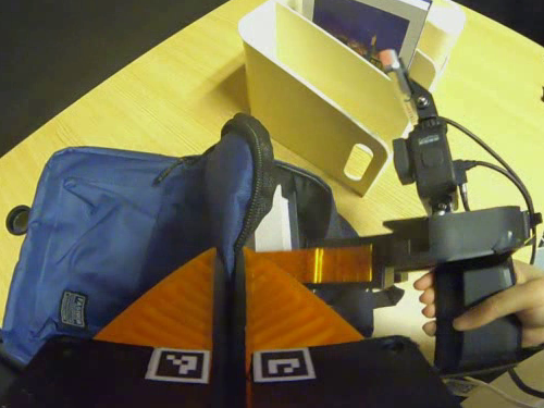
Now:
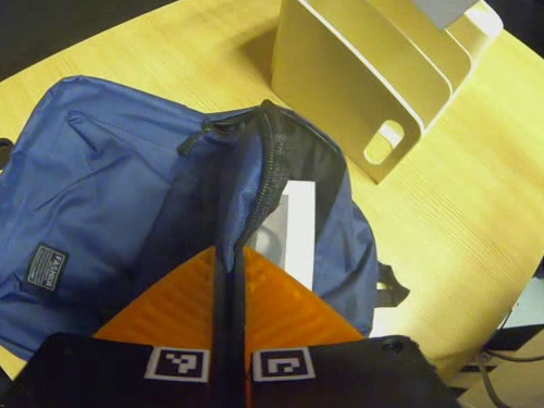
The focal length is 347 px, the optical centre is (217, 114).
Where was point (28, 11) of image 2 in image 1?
[16, 86]
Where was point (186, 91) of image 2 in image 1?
[173, 137]
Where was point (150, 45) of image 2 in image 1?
[135, 97]
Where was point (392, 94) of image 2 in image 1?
[355, 124]
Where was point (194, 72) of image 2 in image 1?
[178, 117]
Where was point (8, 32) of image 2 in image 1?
[2, 107]
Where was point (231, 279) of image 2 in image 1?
on the gripper
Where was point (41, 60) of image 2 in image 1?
[40, 127]
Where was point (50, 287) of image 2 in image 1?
[80, 325]
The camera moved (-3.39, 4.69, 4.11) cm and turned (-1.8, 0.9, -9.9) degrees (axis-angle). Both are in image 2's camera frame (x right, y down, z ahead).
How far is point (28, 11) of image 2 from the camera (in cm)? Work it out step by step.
Match in image 1: (16, 86)
Lens distortion: too large to triangulate
Depth ~ 39.9 cm
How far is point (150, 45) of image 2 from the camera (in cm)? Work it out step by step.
Match in image 1: (135, 97)
Lens distortion: too large to triangulate
Depth ~ 52.3 cm
